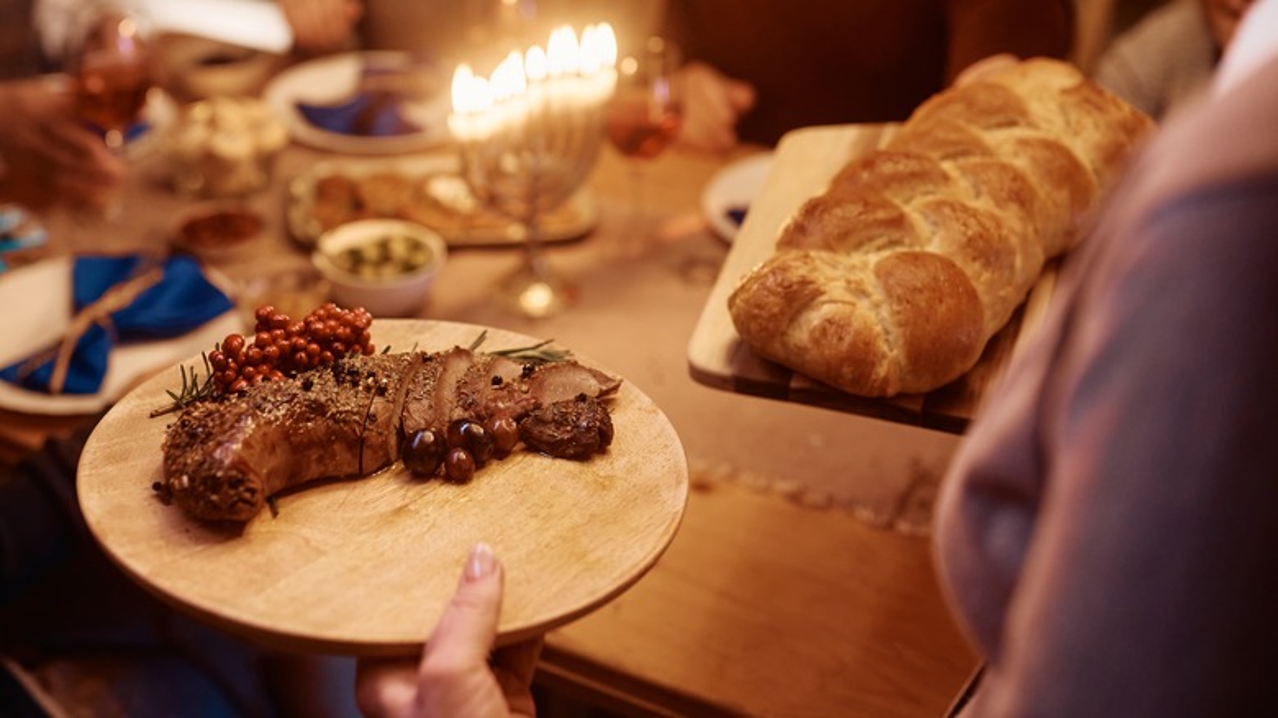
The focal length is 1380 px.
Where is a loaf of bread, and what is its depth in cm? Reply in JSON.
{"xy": [938, 233], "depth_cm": 89.5}
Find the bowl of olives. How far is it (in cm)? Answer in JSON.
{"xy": [380, 264], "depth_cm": 116.1}
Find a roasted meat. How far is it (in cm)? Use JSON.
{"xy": [354, 423], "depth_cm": 74.4}
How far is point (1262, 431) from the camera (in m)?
0.526
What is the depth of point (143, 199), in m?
1.328
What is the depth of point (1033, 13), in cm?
136.5
